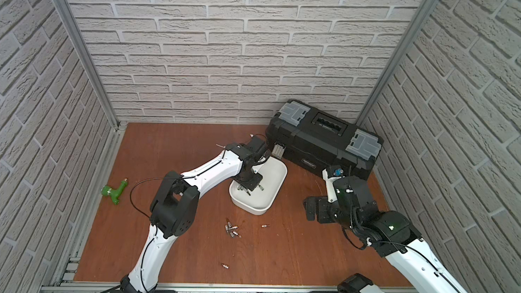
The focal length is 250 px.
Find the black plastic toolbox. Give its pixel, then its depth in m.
(354, 151), 0.901 m
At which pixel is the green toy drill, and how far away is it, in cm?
(114, 193), 97.3 cm
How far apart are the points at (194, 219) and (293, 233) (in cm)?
44.9
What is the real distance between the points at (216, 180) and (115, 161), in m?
0.638
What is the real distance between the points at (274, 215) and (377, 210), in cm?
43.6
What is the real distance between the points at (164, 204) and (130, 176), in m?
0.523
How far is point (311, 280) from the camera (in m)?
0.802
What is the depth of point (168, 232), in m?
0.566
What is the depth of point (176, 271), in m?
0.816
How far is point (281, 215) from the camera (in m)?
0.939
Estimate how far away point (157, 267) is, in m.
0.634
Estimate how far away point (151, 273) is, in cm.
62.5
